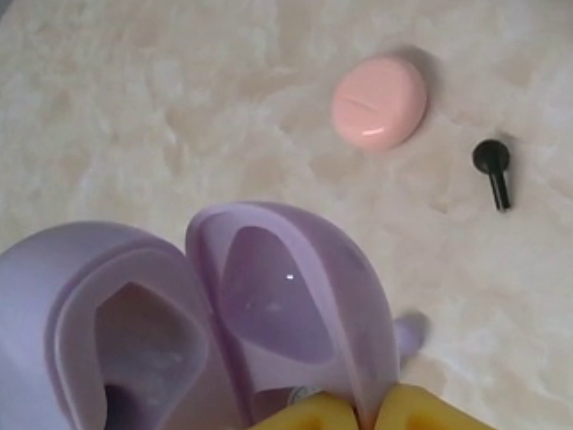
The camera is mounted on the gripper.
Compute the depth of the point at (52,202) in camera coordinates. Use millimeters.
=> 495 mm
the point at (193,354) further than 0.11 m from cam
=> no
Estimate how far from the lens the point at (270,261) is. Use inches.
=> 3.3 in
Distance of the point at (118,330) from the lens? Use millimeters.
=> 84 mm
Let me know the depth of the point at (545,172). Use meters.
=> 0.288 m
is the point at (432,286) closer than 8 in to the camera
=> no
